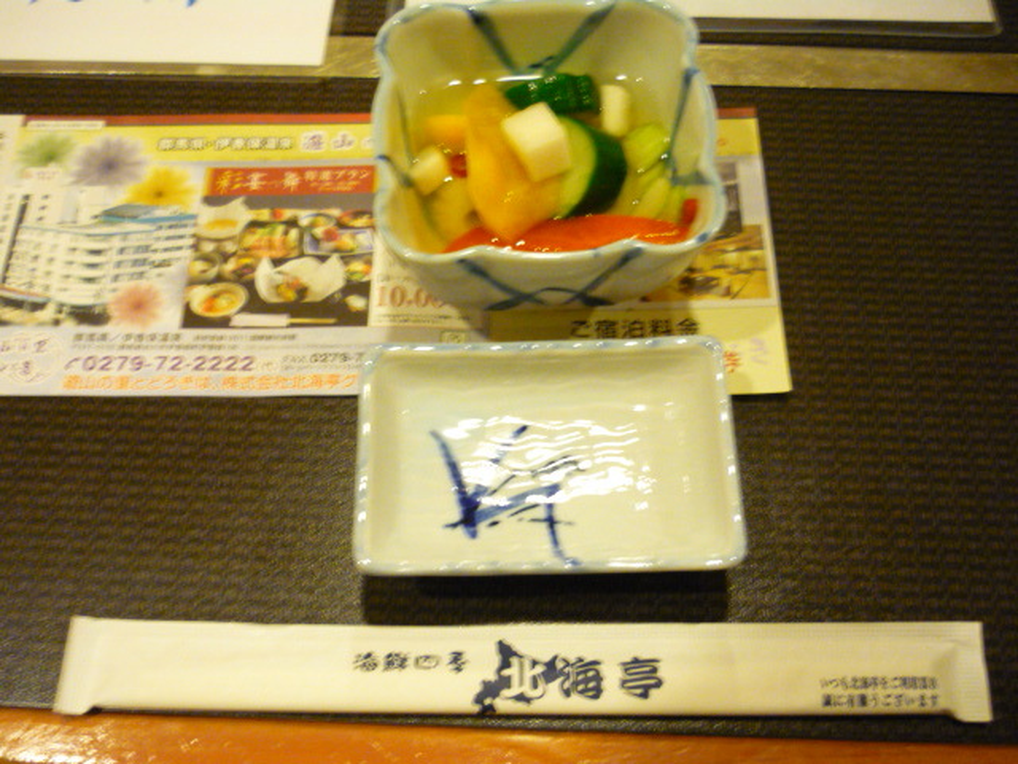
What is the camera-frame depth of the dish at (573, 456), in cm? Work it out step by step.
Opposite edges: (356, 468), (738, 458)
Actual size across the line of sight ≈ 10.8 cm
Apparent size = √((738 − 356)² + (468 − 458)²) = 382 px
Focal length ≈ 970 px
Depth = focal length × actual size ÷ apparent size = 970 × 10.8 ÷ 382 = 27.4 cm
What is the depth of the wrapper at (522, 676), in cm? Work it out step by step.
Opposite edges: (60, 664), (989, 670)
Actual size across the line of sight ≈ 24.9 cm
Apparent size = √((989 − 60)² + (670 − 664)²) = 929 px
Depth = focal length × actual size ÷ apparent size = 970 × 24.9 ÷ 929 = 26.0 cm
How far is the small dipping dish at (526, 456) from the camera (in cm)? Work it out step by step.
Opposite edges: (356, 466), (738, 458)
Actual size across the line of sight ≈ 10.8 cm
Apparent size = √((738 − 356)² + (466 − 458)²) = 382 px
Depth = focal length × actual size ÷ apparent size = 970 × 10.8 ÷ 382 = 27.4 cm
